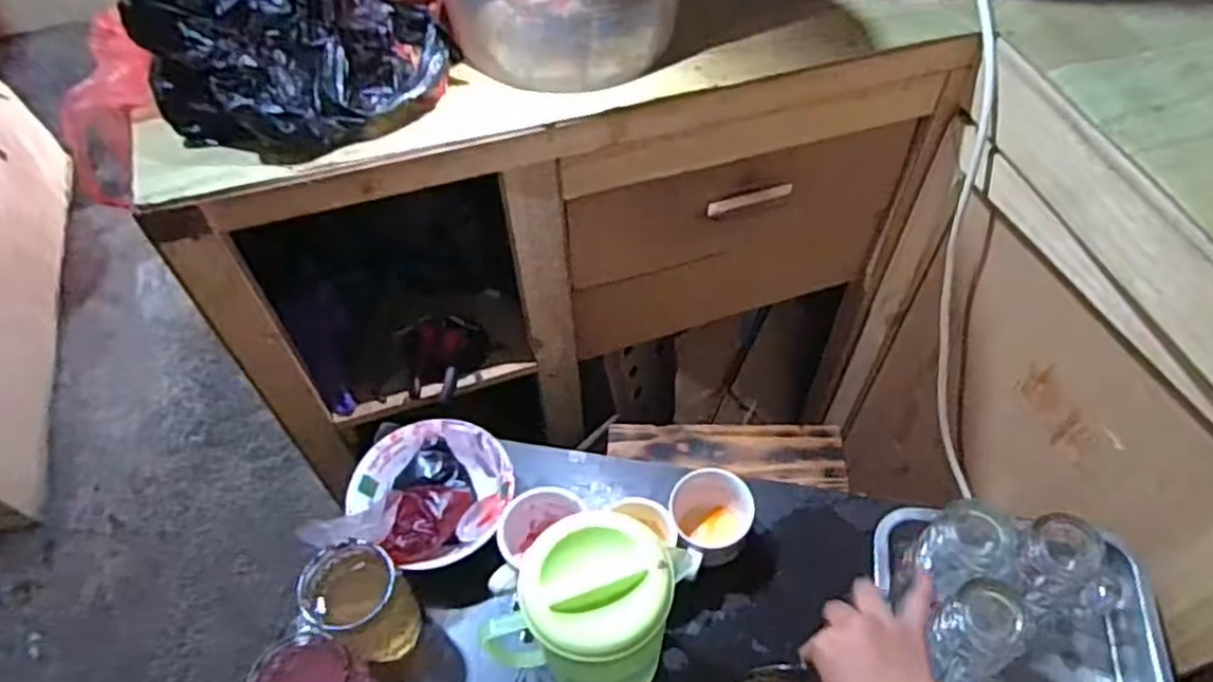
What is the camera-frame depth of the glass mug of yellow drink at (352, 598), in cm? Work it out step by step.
Edges: (297, 605), (419, 605)
True size across the line of sight: about 10.6 cm
Apparent size = 419 - 297 = 122 px
Focal length: about 760 px
Distance from the camera = focal length * true size / apparent size = 760 * 10.6 / 122 = 66.0 cm
